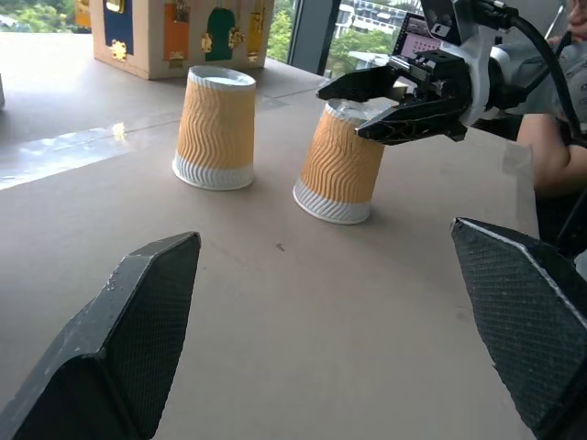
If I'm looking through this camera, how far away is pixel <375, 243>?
11.3 in.
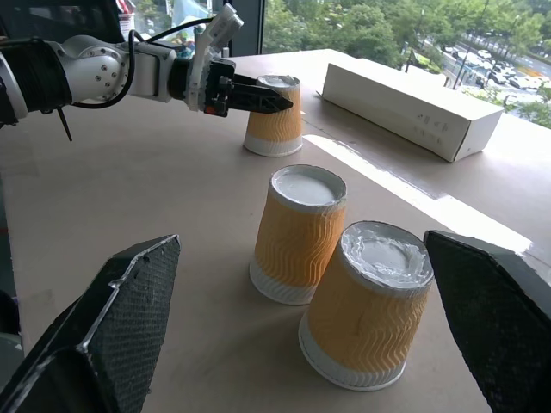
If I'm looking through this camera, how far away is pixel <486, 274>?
2.9 in.
